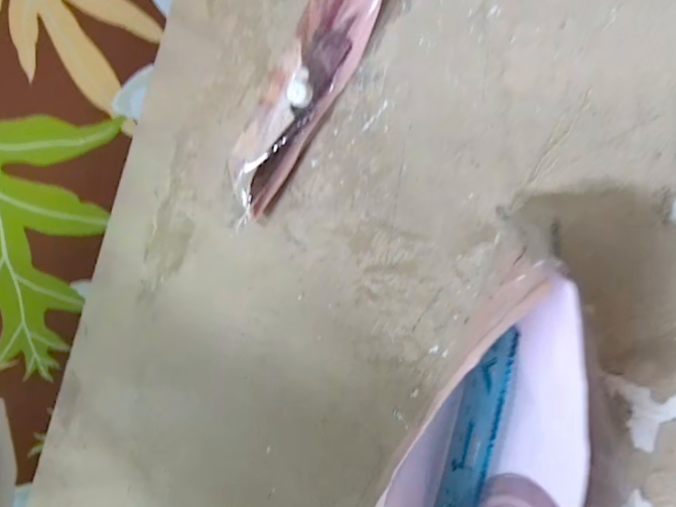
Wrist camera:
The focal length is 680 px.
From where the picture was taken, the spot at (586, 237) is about 23.2 centimeters away.
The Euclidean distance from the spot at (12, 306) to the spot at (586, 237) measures 59.8 centimeters.
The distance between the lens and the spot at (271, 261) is 41.6 centimeters.
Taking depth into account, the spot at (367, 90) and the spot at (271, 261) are 11.0 centimeters apart.
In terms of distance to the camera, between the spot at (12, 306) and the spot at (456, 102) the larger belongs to the spot at (12, 306).
